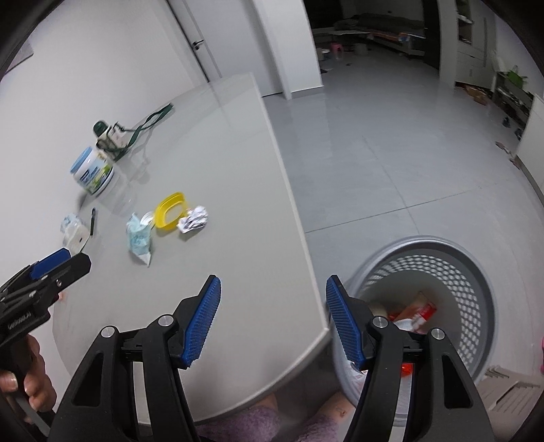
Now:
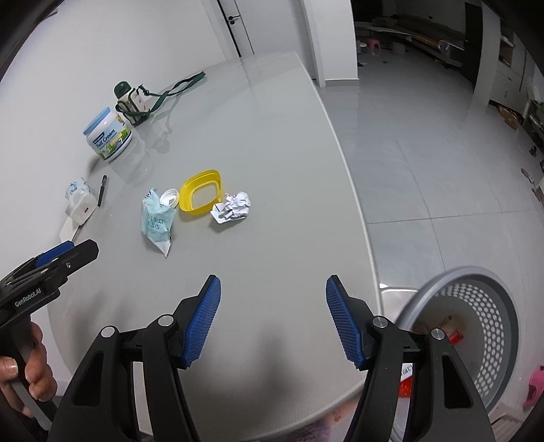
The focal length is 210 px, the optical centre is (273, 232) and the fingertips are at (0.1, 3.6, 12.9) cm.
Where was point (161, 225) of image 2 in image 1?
[141, 241]
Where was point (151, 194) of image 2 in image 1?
[133, 217]
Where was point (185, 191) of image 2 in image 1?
[159, 211]
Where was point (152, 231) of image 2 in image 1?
[135, 246]
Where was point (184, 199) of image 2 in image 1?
[158, 218]
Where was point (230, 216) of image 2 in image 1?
[192, 226]
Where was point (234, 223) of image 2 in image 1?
[196, 231]
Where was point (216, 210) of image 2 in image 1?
[181, 223]
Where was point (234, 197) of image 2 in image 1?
[193, 210]
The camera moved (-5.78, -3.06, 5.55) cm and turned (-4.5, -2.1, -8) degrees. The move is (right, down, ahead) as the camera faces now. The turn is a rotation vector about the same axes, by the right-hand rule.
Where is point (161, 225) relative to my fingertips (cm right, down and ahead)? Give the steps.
Match in image 1: (141, 241)
Lens distortion: too large to triangulate
Depth by eye ≈ 25.5 cm
Right of the camera ≈ -15.1 cm
Down from the camera ≈ -0.8 cm
From the fingertips = (right, down, depth) - fingertips = (-15.1, -0.8, 25.5) - (0.1, 3.6, 12.9) = (-15.2, -4.4, 12.6) cm
Between the fingers? no
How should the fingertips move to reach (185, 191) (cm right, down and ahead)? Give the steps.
Match in image 1: (159, 211)
Lens distortion: too large to triangulate
Depth by eye ≈ 30.6 cm
Right of the camera ≈ -13.8 cm
Down from the camera ≈ -6.4 cm
From the fingertips = (right, down, depth) - fingertips = (-13.8, -6.4, 30.6) - (0.1, 3.6, 12.9) = (-13.9, -10.0, 17.7) cm
Between the fingers? no
